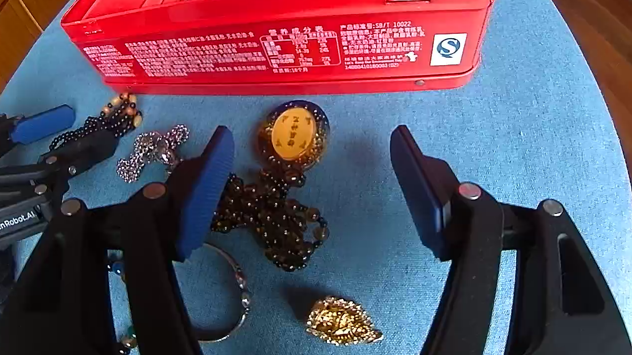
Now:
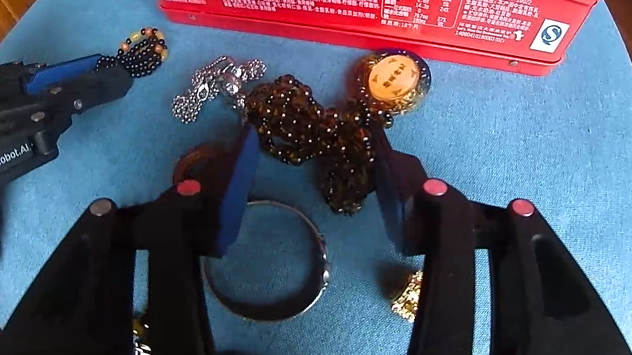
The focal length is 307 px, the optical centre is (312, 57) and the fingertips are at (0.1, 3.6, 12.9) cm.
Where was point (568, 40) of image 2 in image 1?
[474, 47]
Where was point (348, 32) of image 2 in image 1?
[250, 84]
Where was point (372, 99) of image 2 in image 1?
[283, 161]
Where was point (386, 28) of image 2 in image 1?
[280, 75]
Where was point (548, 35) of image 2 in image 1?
[445, 48]
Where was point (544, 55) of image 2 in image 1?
[450, 68]
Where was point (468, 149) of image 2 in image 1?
[373, 177]
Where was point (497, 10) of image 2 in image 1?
[377, 39]
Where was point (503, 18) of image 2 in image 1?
[386, 45]
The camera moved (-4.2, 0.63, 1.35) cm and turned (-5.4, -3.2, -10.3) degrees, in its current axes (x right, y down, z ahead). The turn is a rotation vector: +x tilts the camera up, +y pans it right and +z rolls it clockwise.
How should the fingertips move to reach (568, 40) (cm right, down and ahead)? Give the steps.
Same point in image 1: (474, 47)
Lens distortion: too large to triangulate
Estimated depth ≈ 10.9 cm
Right of the camera ≈ 12.4 cm
Down from the camera ≈ -0.8 cm
Offset = (right, down, depth) - fingertips = (12.4, -0.8, 10.9) - (0.1, 3.6, 12.9) = (12.3, -4.4, -2.0) cm
Would closing now pinch that exact spot? no
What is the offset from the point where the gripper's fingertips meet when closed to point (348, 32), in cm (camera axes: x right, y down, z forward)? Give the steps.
Same point in image 1: (250, 84)
Lens distortion: small
Without the rotation = (250, 84) rotated by (5.4, 3.2, 10.3) degrees = (267, 45)
Disparity in x = 267 - 348 = -81 px
Pixels from centre = 267 - 312 = -45 px
Depth = (focal length × move right - pixels from centre × move ahead) / disparity = (307 × (-4.2) - (-45) × 1.35) / (-81) = (-1289.4 - (-60.75)) / (-81) = -1228.65 / (-81) = 15.2 cm
Right of the camera = (x - centre x) × depth / focal length = (348 - 312) × 15.2 / 307 = 1.8 cm
Down from the camera = (y - centre y) × depth / focal length = (32 - 57) × 15.2 / 307 = -1.2 cm
Offset = (right, down, depth) - fingertips = (1.8, -1.2, 15.2) - (0.1, 3.6, 12.9) = (1.7, -4.8, 2.3) cm
Would closing now pinch that exact spot? no
